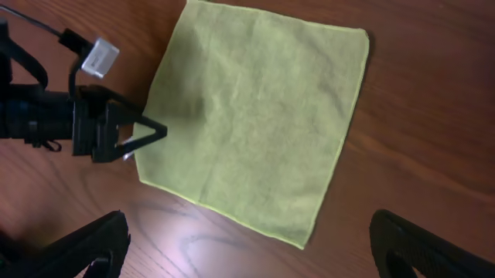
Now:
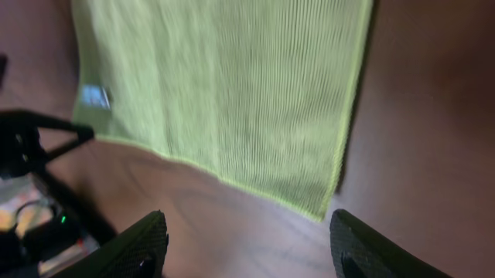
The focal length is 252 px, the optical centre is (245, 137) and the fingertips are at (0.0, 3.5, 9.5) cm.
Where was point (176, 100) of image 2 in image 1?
[220, 167]
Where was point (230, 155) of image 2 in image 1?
[251, 208]
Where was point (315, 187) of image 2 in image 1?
[301, 231]
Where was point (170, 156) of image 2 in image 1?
[196, 202]
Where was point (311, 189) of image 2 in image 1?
[298, 232]
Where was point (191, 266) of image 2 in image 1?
out of view
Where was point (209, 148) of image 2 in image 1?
[234, 202]
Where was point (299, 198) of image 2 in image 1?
[291, 237]
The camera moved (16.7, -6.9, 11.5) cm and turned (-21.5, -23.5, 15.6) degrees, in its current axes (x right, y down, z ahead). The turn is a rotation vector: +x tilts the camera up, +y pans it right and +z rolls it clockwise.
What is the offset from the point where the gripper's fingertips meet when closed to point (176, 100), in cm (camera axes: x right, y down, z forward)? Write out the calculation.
Match in image 1: (220, 167)
Lens distortion: small
Corrected for the turn = (220, 167) rotated by (21.5, 23.5, -15.6) degrees = (323, 61)
Disparity in x = 323 - 176 = 147 px
Pixels from centre = 323 - 245 = 78 px
Depth = (focal length * move right - pixels from centre * move ahead) / disparity = (252 * 16.7 - 78 * 11.5) / 147 = (4208.4 - 897) / 147 = 3311.4 / 147 = 22.5 cm
Right of the camera = (x - centre x) * depth / focal length = (176 - 245) * 22.5 / 252 = -6.2 cm
Down from the camera = (y - centre y) * depth / focal length = (100 - 137) * 22.5 / 252 = -3.3 cm
Offset = (right, down, depth) - fingertips = (-6.2, -3.3, 22.5) - (0.0, 3.5, 9.5) = (-6.2, -6.8, 13.0) cm
Between the fingers? no
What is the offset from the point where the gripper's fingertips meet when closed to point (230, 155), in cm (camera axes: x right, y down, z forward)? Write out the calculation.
Match in image 1: (251, 208)
Lens distortion: small
Corrected for the turn = (251, 208) rotated by (21.5, 23.5, -15.6) degrees = (367, 94)
Disparity in x = 367 - 230 = 137 px
Pixels from centre = 367 - 245 = 122 px
Depth = (focal length * move right - pixels from centre * move ahead) / disparity = (252 * 16.7 - 122 * 11.5) / 137 = (4208.4 - 1403) / 137 = 2805.4 / 137 = 20.5 cm
Right of the camera = (x - centre x) * depth / focal length = (230 - 245) * 20.5 / 252 = -1.2 cm
Down from the camera = (y - centre y) * depth / focal length = (155 - 137) * 20.5 / 252 = 1.5 cm
Offset = (right, down, depth) - fingertips = (-1.2, 1.5, 20.5) - (0.0, 3.5, 9.5) = (-1.2, -2.0, 11.0) cm
Between the fingers? no
